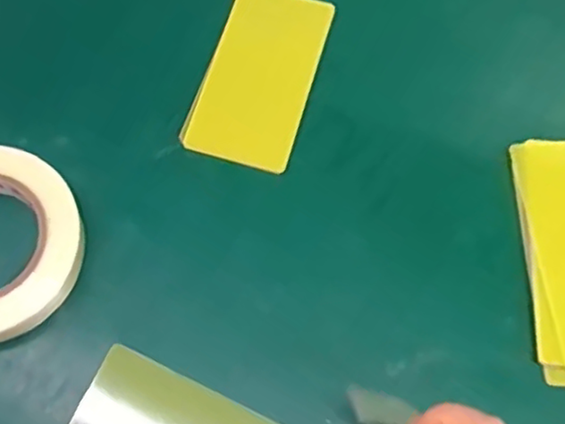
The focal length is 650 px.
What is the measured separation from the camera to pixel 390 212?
0.426 meters

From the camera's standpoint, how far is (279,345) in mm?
387

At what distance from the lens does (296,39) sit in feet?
1.505

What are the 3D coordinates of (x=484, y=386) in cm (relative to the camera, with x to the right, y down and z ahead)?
(10.9, 9.7, 37.5)

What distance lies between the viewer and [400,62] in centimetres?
46.4

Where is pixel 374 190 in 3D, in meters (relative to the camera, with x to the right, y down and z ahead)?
(0.056, -0.013, 0.431)

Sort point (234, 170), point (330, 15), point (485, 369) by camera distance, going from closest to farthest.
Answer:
point (485, 369)
point (234, 170)
point (330, 15)

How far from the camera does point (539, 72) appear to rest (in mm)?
469

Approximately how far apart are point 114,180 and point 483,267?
230mm

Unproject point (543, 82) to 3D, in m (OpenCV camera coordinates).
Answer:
(0.168, -0.084, 0.466)

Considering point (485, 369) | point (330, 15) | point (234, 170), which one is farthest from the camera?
point (330, 15)

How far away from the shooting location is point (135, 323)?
376 mm

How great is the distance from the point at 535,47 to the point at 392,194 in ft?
0.488

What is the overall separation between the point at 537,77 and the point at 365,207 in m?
0.148

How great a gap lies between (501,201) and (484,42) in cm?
12.2

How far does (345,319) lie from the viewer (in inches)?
15.64

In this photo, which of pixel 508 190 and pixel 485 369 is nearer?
pixel 485 369

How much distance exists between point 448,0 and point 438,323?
0.236 m

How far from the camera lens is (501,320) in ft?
1.286

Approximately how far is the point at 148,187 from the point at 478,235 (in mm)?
204

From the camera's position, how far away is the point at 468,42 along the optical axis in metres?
0.476
